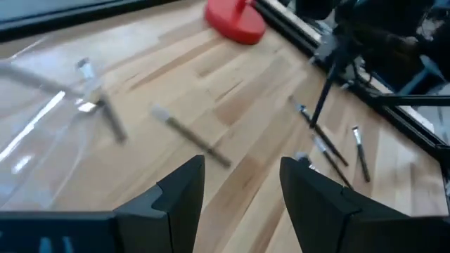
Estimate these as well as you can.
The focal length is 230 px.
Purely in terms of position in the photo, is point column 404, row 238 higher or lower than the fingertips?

lower

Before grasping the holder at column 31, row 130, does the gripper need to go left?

yes

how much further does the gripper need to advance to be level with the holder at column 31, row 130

0.126 metres

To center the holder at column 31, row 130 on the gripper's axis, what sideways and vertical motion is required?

left: 0.217 metres and down: 0.028 metres

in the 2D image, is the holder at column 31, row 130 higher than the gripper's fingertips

yes

